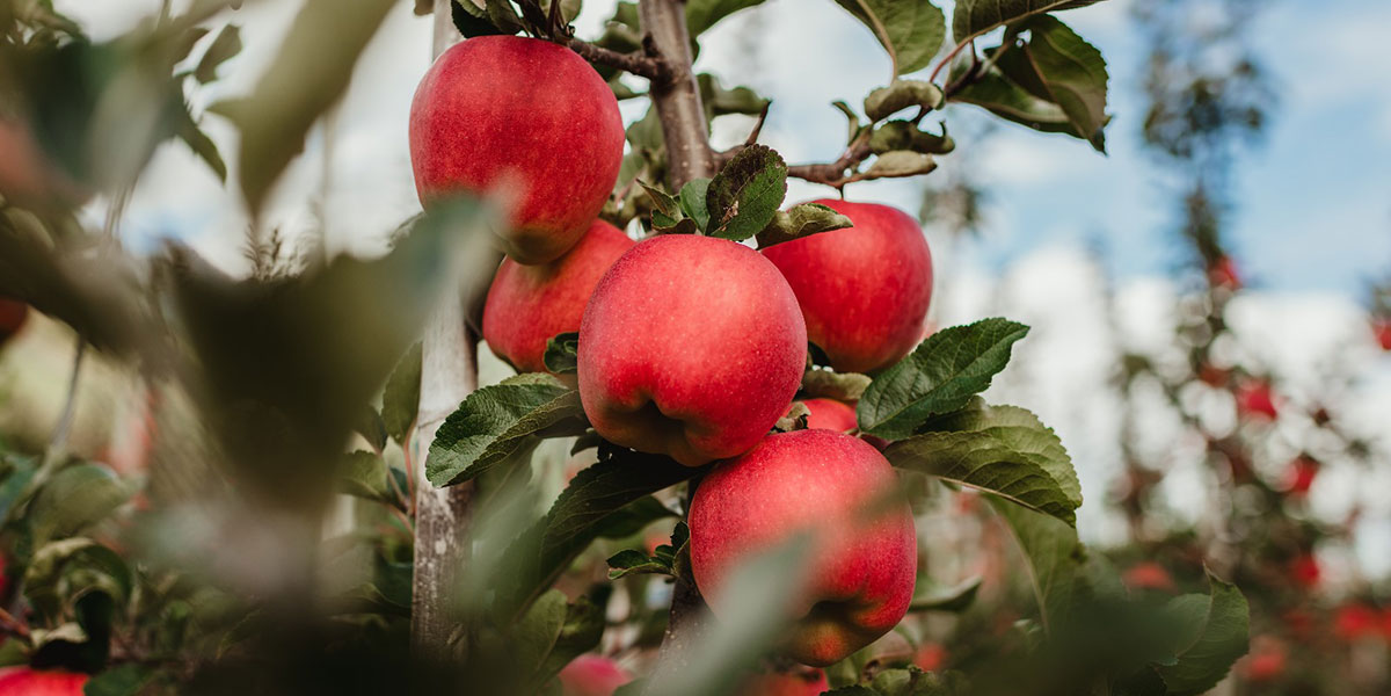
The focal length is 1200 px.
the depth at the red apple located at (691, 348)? about 38.1cm
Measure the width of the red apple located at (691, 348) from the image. about 7.6cm
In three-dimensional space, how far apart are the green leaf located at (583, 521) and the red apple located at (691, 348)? about 8.4cm
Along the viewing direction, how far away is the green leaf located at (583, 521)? about 42.3cm
